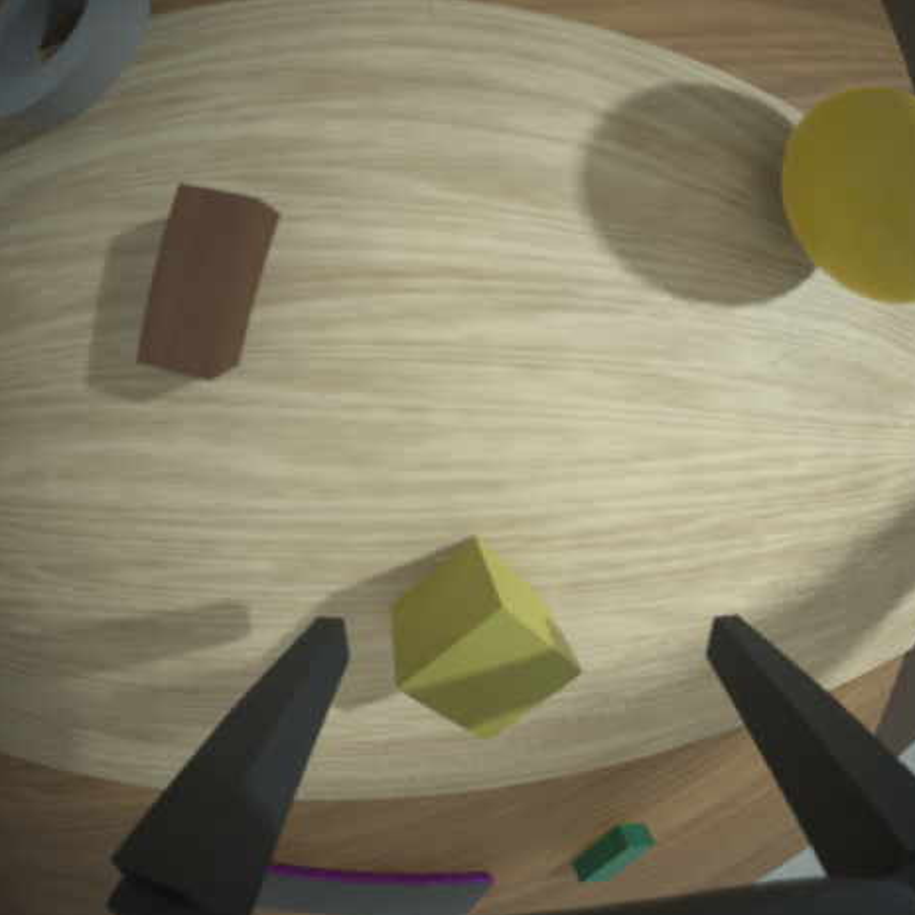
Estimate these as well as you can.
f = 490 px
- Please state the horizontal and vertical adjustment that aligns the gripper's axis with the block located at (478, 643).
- 13 mm to the left, 1 mm up
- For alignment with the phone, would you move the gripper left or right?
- left
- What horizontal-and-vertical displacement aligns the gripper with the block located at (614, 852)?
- 58 mm to the right, 212 mm down
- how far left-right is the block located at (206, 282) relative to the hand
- 66 mm to the left
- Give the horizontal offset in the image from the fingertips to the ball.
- 82 mm to the right
